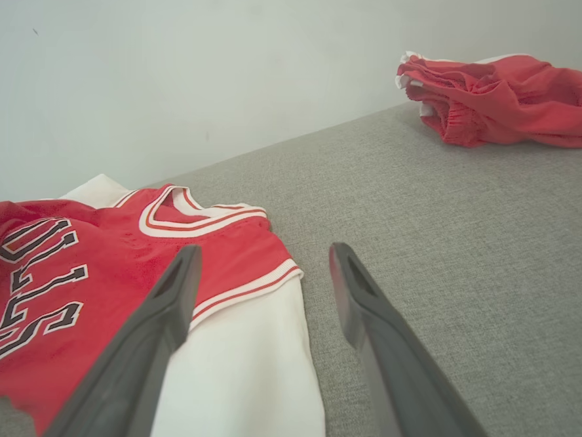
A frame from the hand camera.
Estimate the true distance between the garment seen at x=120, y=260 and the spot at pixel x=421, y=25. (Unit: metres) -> 0.571 metres
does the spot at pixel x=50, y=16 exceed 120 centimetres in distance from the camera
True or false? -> false
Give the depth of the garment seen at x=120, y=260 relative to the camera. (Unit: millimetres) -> 240 millimetres
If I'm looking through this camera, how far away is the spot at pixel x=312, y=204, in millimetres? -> 276 millimetres
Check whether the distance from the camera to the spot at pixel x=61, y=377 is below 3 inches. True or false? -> false
